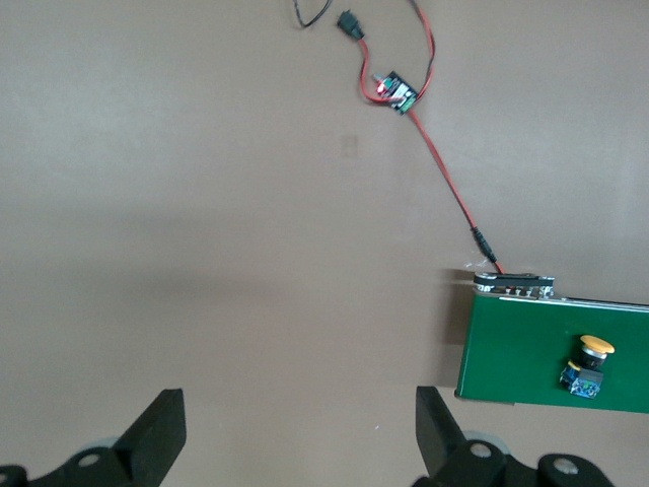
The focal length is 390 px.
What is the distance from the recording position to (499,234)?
22.51 inches

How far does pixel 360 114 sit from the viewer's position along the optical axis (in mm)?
538

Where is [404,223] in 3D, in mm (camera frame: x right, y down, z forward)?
(110, -35, 567)

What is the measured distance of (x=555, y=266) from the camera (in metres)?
0.582

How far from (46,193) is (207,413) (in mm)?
404

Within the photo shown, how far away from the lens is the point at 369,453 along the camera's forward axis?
0.635 m

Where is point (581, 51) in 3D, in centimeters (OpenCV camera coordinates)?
(34.3, -26.6, 52.6)

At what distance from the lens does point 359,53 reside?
52.3cm

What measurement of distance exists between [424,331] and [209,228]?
35.5 centimetres

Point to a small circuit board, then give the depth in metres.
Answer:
[398, 93], 0.524 metres

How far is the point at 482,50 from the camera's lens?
524 mm

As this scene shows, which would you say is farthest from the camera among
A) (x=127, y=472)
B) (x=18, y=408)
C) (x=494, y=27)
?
(x=18, y=408)

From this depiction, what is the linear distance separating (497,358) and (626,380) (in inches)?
7.28

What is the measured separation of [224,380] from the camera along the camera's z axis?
60.8 cm

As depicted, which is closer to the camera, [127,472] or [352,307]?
[127,472]

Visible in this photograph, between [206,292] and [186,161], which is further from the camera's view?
[206,292]

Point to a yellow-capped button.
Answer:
[588,368]

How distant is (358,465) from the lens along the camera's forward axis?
0.639 m

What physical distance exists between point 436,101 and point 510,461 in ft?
1.680
